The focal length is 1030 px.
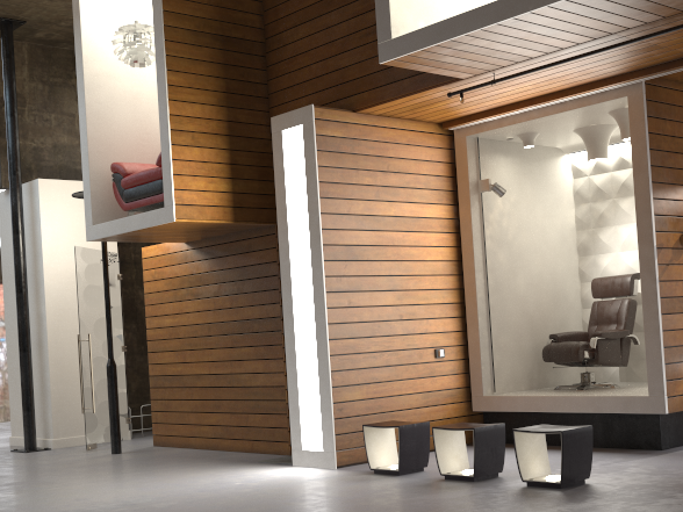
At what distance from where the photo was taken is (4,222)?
12874 millimetres

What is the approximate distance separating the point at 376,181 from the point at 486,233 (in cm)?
133

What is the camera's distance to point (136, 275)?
1379cm

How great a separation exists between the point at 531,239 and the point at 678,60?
274cm

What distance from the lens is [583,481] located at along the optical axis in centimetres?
700

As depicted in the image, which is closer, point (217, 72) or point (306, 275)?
point (306, 275)

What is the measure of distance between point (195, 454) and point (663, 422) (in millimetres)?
4596

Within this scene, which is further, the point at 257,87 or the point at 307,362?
the point at 257,87

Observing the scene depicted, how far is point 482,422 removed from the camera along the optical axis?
388 inches

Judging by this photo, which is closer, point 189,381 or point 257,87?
point 257,87

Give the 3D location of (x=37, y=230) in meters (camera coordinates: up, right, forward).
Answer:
(0.30, -3.62, 12.19)

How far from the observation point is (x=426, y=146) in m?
9.73

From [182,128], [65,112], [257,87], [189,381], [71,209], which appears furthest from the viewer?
[65,112]

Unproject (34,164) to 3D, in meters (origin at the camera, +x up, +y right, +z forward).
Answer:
(1.16, -3.88, 12.97)

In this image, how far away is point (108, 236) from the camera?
9.97 m

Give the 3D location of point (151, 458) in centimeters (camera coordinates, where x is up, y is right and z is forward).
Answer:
(-205, -193, 1030)

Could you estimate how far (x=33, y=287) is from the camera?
12.3 meters

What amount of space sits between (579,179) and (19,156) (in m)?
6.44

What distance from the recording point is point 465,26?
22.8 ft

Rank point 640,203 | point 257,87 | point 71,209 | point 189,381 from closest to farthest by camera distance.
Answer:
point 640,203, point 257,87, point 189,381, point 71,209

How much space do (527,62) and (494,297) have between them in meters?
2.76

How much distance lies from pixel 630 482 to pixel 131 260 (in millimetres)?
8470

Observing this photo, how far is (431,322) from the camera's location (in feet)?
31.2
